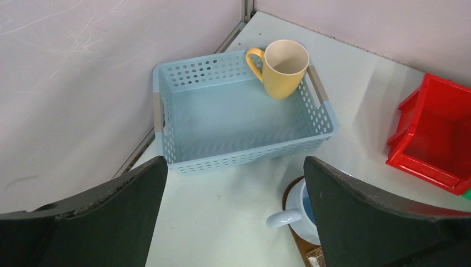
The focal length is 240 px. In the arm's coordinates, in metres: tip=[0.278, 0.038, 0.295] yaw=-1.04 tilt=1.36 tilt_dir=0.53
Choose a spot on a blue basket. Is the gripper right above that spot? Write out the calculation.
Blue basket: pixel (166, 128)
Spot straight below the gripper: (240, 224)
Offset right in the image ≈ -0.128 m
Offset up in the image ≈ 0.154 m
Image right, in the arm's axes = (cos(yaw), sin(yaw)) = (cos(-1.04), sin(-1.04)) = (0.506, -0.862)
Image up, in the arm's axes = (-sin(yaw), cos(yaw)) = (0.862, 0.506)
Move = offset right × image right + offset up × image up = -0.128 × (0.506, -0.862) + 0.154 × (0.862, 0.506) = (0.068, 0.188) m
Target = tip + move = (0.278, 0.038) + (0.068, 0.188) = (0.346, 0.226) m
Distance to move = √(0.068² + 0.188²) = 0.200 m
Lined up (within 0.02 m)? 0.200 ≥ 0.02, so no
